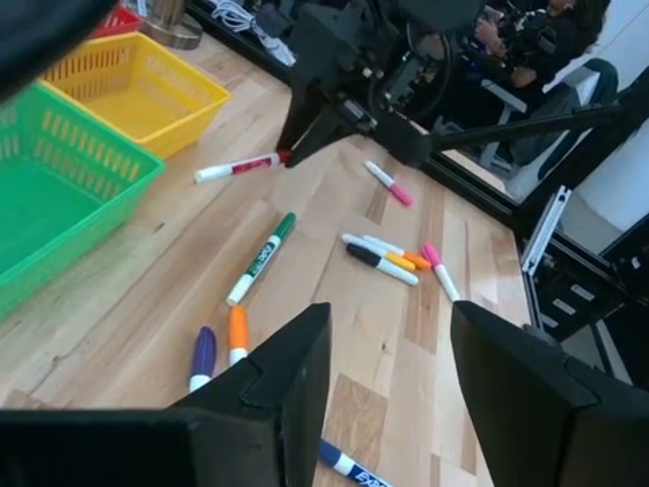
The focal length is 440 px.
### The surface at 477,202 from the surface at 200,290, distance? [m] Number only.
0.522

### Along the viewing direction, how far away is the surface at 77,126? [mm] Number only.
328

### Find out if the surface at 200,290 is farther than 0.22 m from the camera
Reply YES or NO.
YES

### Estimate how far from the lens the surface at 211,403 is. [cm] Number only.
6.0

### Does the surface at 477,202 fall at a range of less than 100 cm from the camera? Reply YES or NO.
YES

